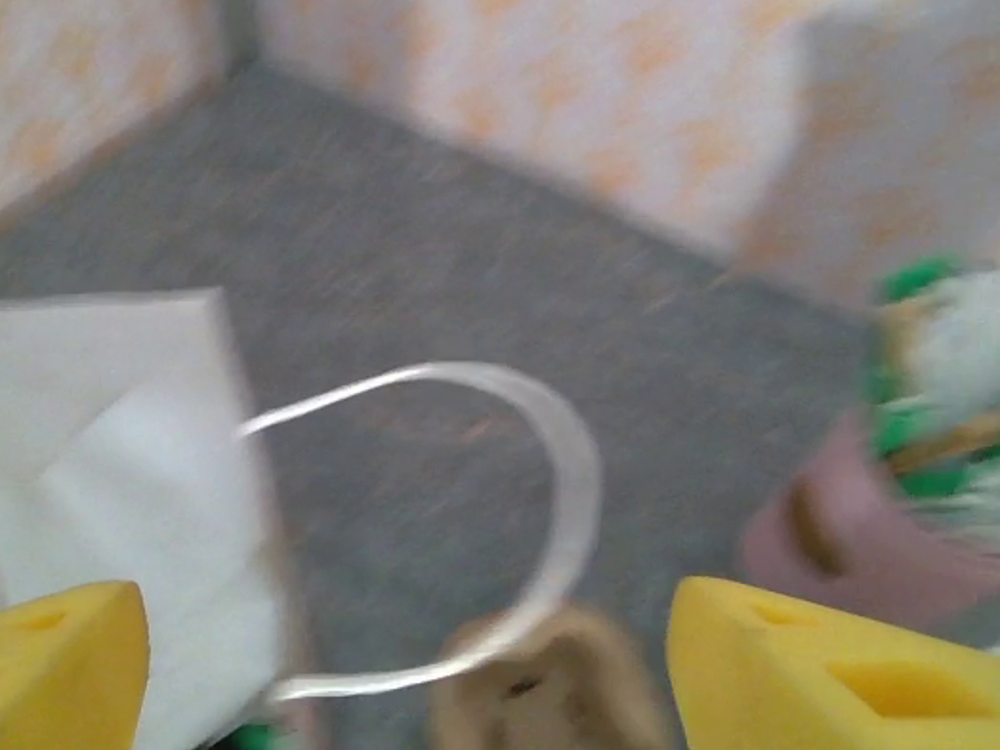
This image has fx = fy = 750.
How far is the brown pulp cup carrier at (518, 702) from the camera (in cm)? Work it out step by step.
True span ≈ 11.1 cm
Endpoints: (432, 702), (659, 702)
Apparent span = 659 - 432 = 227 px
Distance = focal length × true span / apparent span = 750 × 11.1 / 227 = 36.7 cm
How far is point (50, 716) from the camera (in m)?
0.070
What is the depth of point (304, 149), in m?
0.737
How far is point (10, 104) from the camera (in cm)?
64.4
